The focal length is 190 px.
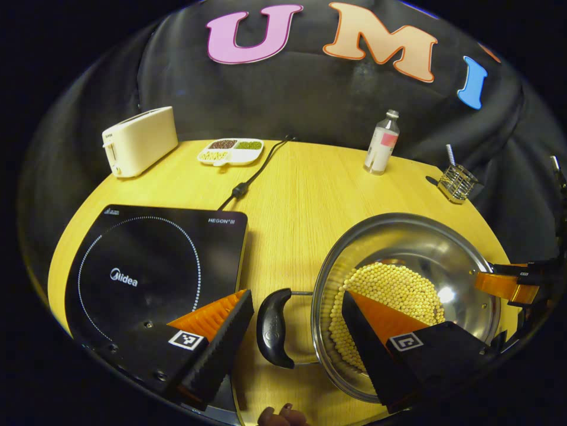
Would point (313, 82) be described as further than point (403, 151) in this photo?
No

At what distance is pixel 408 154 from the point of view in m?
0.52

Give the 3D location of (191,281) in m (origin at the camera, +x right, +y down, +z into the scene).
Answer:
(-0.088, 0.072, 0.153)

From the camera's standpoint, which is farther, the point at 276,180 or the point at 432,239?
the point at 276,180

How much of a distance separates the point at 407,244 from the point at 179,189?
405 millimetres

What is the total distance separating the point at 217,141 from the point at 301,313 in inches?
19.52

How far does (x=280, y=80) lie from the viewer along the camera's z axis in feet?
1.33

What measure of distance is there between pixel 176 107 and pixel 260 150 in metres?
0.42

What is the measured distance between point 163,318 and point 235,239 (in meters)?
0.12

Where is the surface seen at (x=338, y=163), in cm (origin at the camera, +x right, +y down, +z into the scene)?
(13.7, -14.4, 44.7)

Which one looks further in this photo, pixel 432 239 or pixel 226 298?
pixel 432 239

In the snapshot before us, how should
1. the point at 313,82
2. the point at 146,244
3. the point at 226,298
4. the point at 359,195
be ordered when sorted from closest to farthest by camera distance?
the point at 226,298 → the point at 146,244 → the point at 359,195 → the point at 313,82

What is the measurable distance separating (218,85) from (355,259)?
0.63 meters

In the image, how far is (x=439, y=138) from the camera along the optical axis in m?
0.43

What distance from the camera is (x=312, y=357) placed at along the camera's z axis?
137 millimetres

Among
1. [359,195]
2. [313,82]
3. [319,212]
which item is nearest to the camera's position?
[319,212]

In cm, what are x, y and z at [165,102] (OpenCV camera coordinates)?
(-43.7, -45.0, 46.8)

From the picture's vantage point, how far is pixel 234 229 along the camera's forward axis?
208 mm

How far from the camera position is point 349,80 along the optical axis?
0.37 m

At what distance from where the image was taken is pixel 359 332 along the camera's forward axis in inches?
3.62

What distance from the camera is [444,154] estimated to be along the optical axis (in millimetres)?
466

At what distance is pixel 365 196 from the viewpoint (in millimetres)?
346

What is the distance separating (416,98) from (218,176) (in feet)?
1.97
